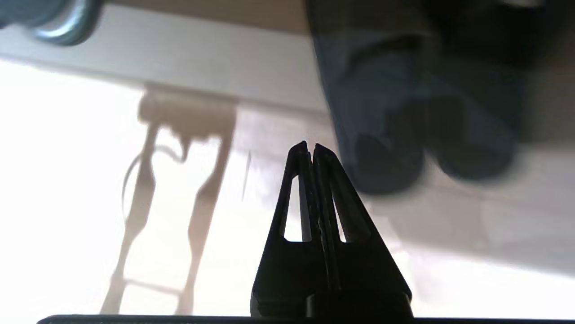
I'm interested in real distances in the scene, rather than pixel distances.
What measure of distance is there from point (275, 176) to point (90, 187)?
251 mm

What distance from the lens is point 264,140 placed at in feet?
1.240

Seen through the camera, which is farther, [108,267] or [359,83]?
[108,267]

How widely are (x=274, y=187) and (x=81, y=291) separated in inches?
11.88

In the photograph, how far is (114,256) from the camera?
0.390 m

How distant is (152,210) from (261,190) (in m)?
0.149

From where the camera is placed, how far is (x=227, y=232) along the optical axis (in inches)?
15.02

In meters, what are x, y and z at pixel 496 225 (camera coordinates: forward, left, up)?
(0.362, -0.262, -0.079)

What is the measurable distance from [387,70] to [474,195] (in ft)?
0.653

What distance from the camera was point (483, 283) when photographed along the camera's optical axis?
364 millimetres

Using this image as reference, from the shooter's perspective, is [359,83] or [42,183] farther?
[42,183]

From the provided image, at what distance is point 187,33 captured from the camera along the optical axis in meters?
0.306

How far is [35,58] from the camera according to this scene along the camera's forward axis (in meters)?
0.315

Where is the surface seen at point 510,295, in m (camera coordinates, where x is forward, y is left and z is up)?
(0.362, -0.281, -0.167)

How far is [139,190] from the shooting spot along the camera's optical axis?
0.387m

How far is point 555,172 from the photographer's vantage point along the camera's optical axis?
1.171 ft
